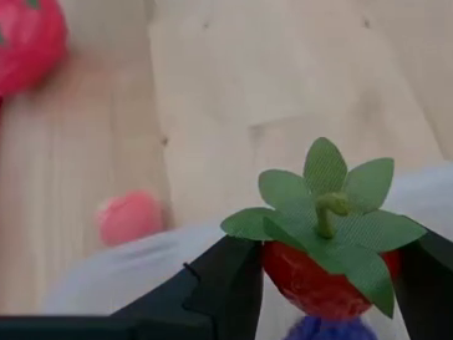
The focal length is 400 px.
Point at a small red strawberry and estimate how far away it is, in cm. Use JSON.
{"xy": [332, 238], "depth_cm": 8.4}
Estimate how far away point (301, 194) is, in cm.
9.2
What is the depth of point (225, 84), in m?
0.235
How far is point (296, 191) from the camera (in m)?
0.093
